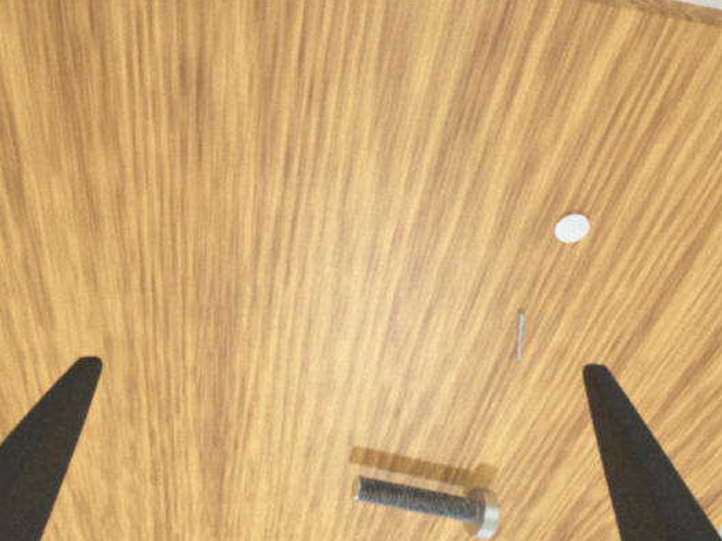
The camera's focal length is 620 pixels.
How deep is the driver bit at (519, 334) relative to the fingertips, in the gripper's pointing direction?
19.6 cm.

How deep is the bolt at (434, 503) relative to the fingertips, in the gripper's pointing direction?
17.7 cm.

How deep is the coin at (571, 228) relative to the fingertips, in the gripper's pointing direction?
19.7 cm.

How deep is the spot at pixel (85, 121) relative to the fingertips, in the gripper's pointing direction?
18.7 cm.

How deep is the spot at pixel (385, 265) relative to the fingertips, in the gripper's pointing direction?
19.5 cm.

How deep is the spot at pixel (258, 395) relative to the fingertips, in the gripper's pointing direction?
19.3 cm.

